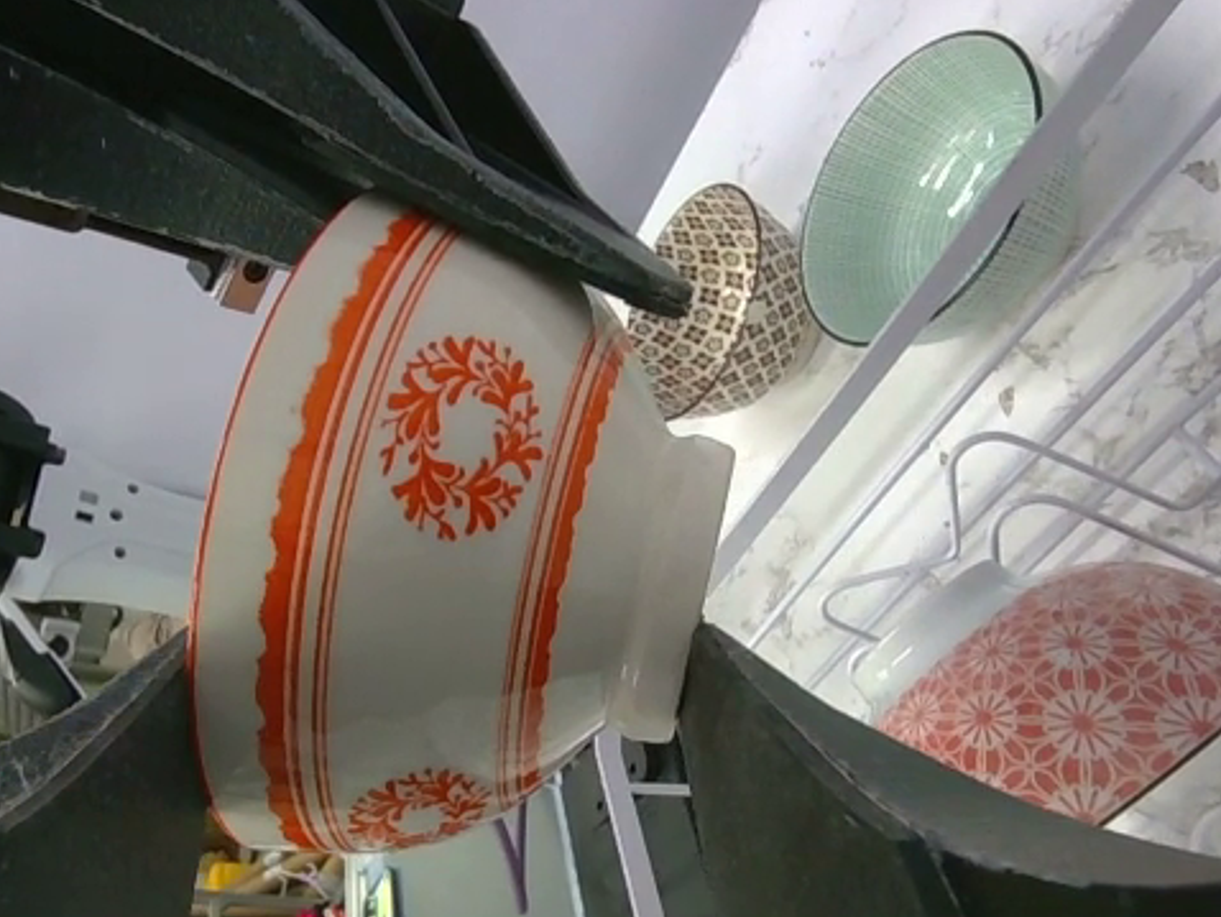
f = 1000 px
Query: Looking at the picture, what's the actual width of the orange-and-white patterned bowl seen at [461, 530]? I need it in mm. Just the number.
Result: 65
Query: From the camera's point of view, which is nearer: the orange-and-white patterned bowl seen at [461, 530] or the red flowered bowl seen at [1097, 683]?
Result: orange-and-white patterned bowl
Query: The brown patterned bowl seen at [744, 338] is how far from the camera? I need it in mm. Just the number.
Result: 439
